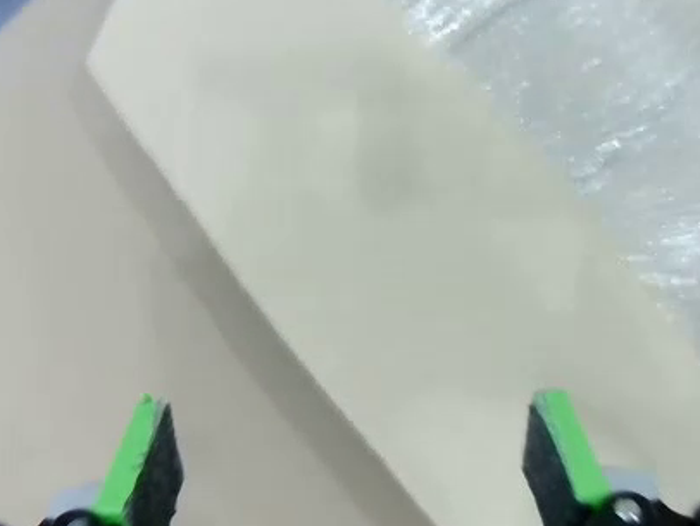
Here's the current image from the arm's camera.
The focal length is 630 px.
From the look of it, the spot at pixel 116,212 is 0.318 metres from the camera.
From where the picture was taken, the spot at pixel 262,514 is about 0.291 metres away.
Looking at the spot at pixel 638,57 and the spot at pixel 378,268, the one further back is the spot at pixel 638,57.
Straight-line distance, the spot at pixel 378,268 to the spot at pixel 262,514: 0.145 metres.
The spot at pixel 478,409 is at a depth of 0.227 metres.
Looking through the camera, the spot at pixel 602,43 is about 0.289 metres away.
